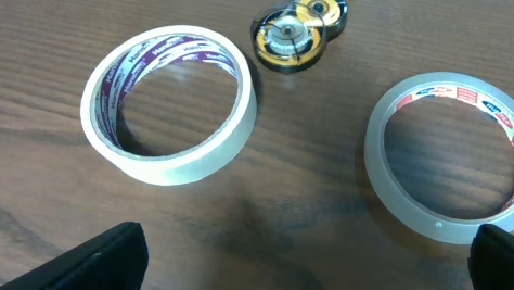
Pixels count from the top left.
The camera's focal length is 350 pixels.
[request] How far left/right must the TCP travel to sit in line with the red label at 457,156? A rough figure will do. Use a full sentence.
[reply] The side offset from the fingertips to the red label at 457,156 works out to 8 centimeters to the right.
[request] How far does the arm still need to advance before the fingertips are even with the red label at 457,156? A rough figure will do. Use a full sentence.
[reply] Counting only the direction the gripper points, the red label at 457,156 is ahead of the jaw tips by 9 centimeters.
